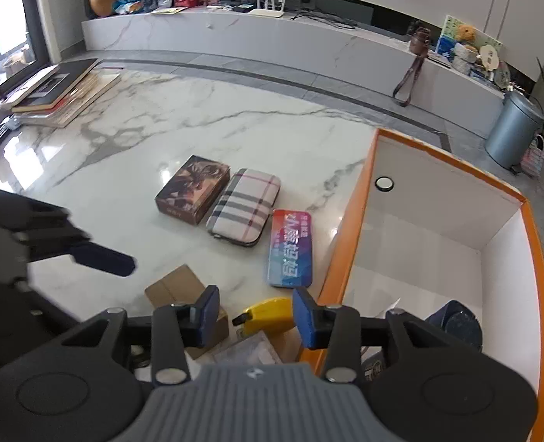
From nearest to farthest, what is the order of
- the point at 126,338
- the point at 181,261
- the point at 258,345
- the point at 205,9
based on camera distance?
1. the point at 126,338
2. the point at 258,345
3. the point at 181,261
4. the point at 205,9

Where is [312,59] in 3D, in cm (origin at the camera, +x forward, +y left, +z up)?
(145.3, -23.7, 91.0)

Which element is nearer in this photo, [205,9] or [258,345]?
[258,345]

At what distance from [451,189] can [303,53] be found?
147.0cm

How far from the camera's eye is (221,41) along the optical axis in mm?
1524

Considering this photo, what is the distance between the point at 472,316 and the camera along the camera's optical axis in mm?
127

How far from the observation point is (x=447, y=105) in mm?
1331

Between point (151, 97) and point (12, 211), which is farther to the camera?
point (151, 97)

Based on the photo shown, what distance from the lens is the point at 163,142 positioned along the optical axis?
0.409 meters

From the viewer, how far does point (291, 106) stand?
497 mm

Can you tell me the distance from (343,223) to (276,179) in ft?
0.320

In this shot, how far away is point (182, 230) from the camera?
314mm

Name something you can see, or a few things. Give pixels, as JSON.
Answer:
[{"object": "grey metal bin", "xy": [513, 133]}]

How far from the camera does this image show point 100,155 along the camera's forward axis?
0.385 metres

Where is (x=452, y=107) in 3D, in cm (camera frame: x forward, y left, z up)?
(132.2, -102.8, 64.1)

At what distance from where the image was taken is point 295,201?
1.165 ft

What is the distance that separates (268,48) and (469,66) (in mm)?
1176

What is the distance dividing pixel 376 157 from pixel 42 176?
480 millimetres
